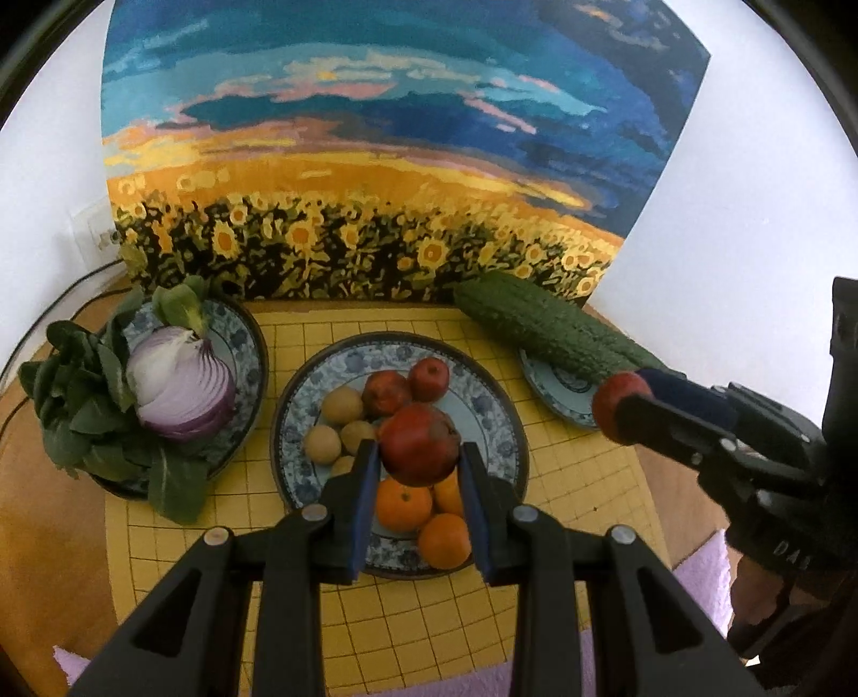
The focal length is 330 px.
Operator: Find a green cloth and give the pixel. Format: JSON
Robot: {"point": null}
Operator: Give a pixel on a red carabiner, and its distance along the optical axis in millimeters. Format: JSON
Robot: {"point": null, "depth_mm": null}
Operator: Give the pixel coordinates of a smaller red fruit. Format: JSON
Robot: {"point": [617, 394]}
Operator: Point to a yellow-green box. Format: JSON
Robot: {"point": null}
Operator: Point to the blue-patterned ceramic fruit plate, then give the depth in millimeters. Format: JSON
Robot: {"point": [499, 413], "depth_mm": 245}
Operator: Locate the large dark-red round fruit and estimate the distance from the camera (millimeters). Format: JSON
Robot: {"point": [420, 444], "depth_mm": 109}
